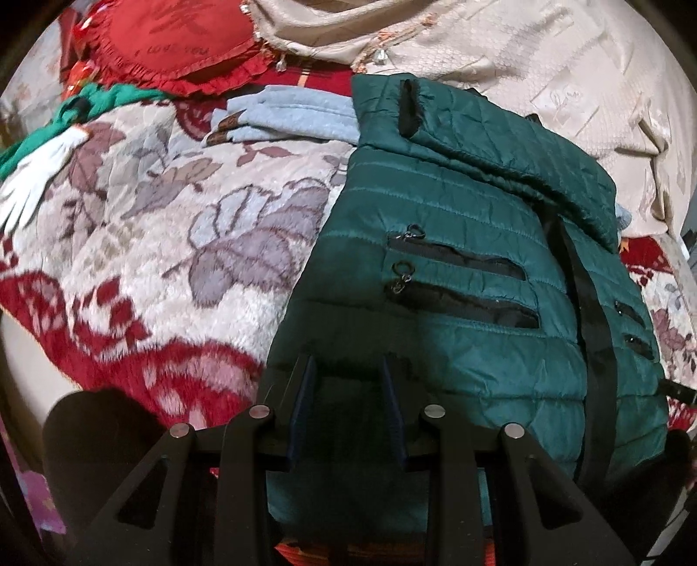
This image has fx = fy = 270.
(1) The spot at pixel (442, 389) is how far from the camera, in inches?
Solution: 4.9 in.
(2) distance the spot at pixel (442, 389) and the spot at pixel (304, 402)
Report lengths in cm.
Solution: 7.4 cm.
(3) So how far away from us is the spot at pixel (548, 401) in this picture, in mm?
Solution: 120 mm.
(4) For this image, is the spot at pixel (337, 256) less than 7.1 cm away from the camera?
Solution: No.
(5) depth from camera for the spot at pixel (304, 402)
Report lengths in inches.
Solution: 3.5 in.
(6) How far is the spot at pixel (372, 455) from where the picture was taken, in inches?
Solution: 4.4 in.
